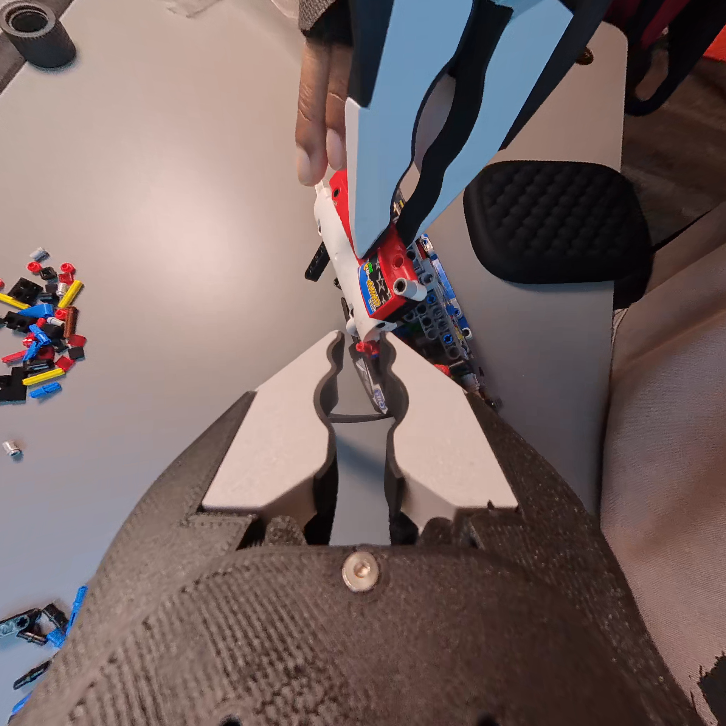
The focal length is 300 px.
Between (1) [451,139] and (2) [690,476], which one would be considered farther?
(2) [690,476]

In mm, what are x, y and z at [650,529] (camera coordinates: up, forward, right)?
(-115, 211, 199)

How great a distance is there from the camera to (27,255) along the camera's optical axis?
0.232 meters

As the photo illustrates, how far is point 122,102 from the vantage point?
0.897ft

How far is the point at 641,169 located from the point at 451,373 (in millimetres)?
1855

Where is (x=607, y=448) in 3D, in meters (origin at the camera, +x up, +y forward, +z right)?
(-0.071, 0.251, 0.202)

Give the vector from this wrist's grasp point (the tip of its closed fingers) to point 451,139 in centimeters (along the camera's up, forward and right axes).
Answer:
(7.6, -2.9, 3.6)

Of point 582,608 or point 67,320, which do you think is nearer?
point 582,608

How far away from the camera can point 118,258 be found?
241 millimetres

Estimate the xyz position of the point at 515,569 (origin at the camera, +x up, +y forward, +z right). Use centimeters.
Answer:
(-3.5, 5.1, 2.6)

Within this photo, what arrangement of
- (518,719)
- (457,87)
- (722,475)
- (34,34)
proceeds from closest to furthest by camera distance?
1. (518,719)
2. (457,87)
3. (722,475)
4. (34,34)

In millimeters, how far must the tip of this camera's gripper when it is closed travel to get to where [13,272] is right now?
277

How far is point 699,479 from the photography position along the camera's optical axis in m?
0.195

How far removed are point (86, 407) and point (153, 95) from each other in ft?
0.932

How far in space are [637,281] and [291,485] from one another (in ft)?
1.290

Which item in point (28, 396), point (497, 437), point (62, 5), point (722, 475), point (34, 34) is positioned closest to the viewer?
point (497, 437)

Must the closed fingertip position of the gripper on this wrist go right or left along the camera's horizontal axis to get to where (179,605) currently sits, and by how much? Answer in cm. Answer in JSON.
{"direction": "left", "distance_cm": 2.8}

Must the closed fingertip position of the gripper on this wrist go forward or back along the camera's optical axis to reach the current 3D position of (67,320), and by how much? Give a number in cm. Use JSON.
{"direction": "forward", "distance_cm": 6.9}

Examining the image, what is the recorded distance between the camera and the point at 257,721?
3.7cm

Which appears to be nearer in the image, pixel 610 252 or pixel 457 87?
pixel 457 87

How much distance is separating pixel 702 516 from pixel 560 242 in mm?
227

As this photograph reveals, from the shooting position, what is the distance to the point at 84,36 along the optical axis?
0.283 meters

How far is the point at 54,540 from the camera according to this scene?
0.194 meters

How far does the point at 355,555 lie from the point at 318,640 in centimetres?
1.2

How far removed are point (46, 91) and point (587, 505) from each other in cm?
57.9

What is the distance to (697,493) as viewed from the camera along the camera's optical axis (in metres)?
0.194

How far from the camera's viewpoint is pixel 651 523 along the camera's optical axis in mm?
211
